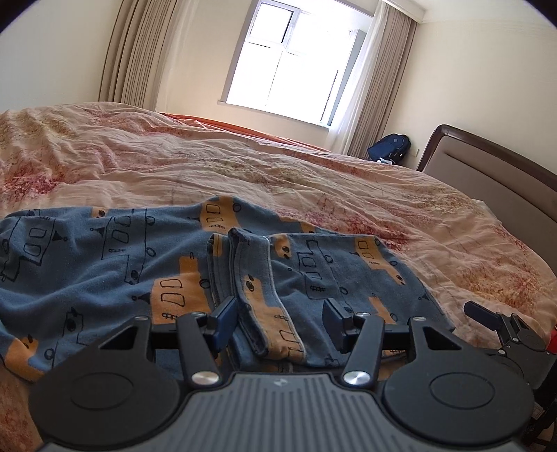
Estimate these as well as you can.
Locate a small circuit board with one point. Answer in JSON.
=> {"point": null}
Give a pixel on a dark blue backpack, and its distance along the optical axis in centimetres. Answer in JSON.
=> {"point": [388, 148], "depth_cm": 227}
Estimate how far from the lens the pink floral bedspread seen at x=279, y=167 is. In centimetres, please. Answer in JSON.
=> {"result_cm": 48}
